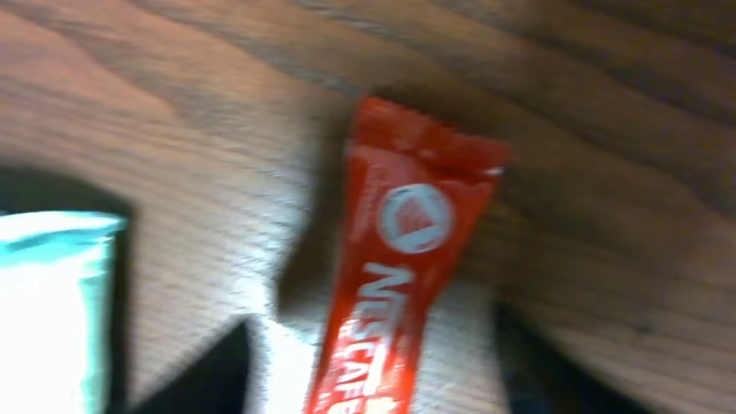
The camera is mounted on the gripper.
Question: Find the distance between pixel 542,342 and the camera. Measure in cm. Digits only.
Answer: 7.4

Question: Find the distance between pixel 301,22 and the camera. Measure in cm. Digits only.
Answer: 8.4

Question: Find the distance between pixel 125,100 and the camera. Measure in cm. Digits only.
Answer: 9.5

